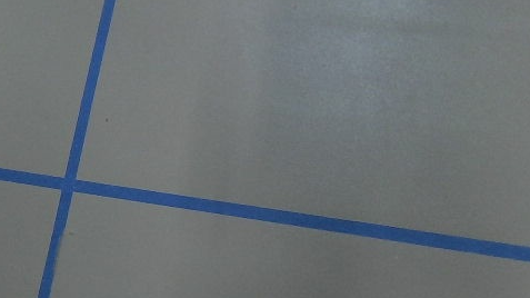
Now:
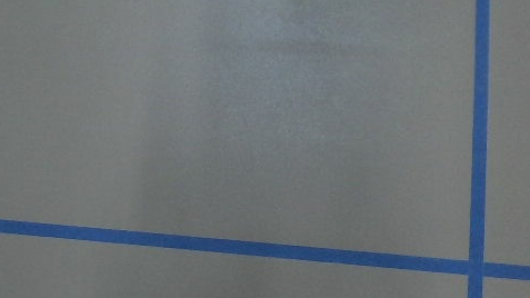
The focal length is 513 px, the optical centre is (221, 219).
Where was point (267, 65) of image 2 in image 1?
[409, 46]
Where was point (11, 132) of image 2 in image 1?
[148, 105]
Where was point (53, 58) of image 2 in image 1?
[192, 34]
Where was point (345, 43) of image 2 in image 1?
[495, 27]
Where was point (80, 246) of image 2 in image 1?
[210, 219]
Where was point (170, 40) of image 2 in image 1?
[309, 19]
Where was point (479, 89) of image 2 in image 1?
out of view
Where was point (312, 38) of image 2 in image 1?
[460, 20]
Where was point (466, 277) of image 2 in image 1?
out of view
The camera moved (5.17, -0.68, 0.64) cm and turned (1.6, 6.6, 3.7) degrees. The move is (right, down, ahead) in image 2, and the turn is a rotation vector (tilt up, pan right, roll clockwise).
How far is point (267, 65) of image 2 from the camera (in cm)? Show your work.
In image 1: (409, 46)
Lens distortion: small
Corrected for the turn = (409, 46) rotated by (-1.6, -6.6, -3.7) degrees = (333, 58)
Disparity in x = 333 - 267 = 66 px
Pixels from centre = 333 - 221 = 112 px
Depth = (focal length × move right - pixels from centre × move ahead) / disparity = (513 × 5.17 - 112 × 0.64) / 66 = (2652.21 - 71.68) / 66 = 2580.53 / 66 = 39.1 cm
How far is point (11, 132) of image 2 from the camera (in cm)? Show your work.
In image 1: (148, 105)
Lens distortion: small
Corrected for the turn = (148, 105) rotated by (-1.6, -6.6, -3.7) degrees = (80, 124)
Disparity in x = 80 - 11 = 69 px
Pixels from centre = 80 - 221 = -141 px
Depth = (focal length × move right - pixels from centre × move ahead) / disparity = (513 × 5.17 - (-141) × 0.64) / 69 = (2652.21 - (-90.24)) / 69 = 2742.45 / 69 = 39.7 cm
